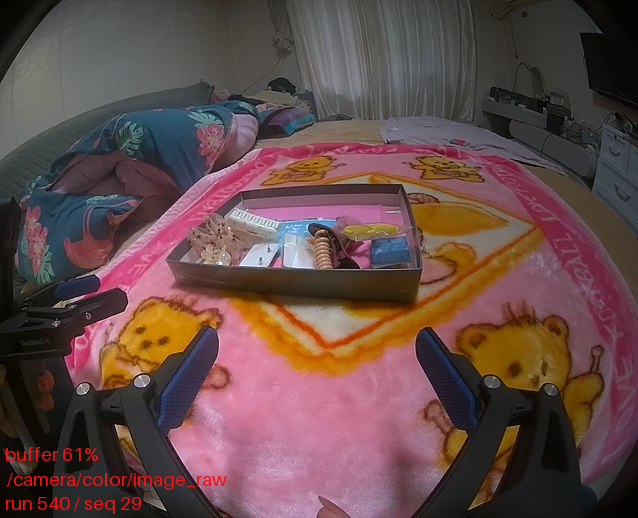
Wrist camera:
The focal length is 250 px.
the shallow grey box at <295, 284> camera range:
24 cm.
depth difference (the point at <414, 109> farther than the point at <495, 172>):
169 cm.
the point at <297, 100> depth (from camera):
205 cm.
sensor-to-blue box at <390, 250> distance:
25 cm.
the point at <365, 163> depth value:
61 cm.
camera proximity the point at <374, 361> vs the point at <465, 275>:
The point at <374, 361>.
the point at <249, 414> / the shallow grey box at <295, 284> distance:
13 cm.
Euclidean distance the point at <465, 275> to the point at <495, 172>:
48 cm.
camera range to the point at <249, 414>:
15 cm.
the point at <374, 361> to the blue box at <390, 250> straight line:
12 cm.
